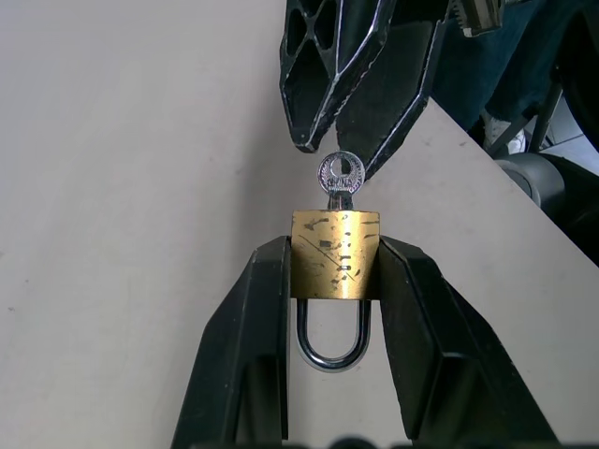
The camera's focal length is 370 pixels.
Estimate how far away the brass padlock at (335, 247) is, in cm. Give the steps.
True size ≈ 2.1 cm
Edges: (335, 210), (335, 298)
Size in the image = 298 − 210 = 88 px
Distance from the camera = focal length × true size ÷ size in the image = 370 × 2.1 ÷ 88 = 8.8 cm
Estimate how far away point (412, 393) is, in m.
0.07
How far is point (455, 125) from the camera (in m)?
0.26
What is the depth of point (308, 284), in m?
0.09
